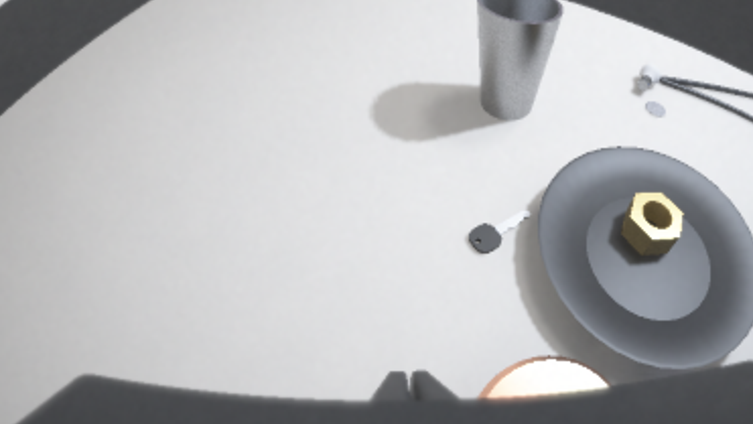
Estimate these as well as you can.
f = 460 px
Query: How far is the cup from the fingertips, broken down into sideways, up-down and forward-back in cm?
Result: 9.5 centimetres right; 14.0 centimetres up; 21.4 centimetres forward
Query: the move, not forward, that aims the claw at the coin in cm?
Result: 26.0 centimetres right; 11.1 centimetres up
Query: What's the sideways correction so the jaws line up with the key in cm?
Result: 7.4 centimetres right
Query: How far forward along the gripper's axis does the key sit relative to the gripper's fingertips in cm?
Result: 19.7 centimetres
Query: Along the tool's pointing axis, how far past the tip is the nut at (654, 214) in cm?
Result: 18.6 centimetres
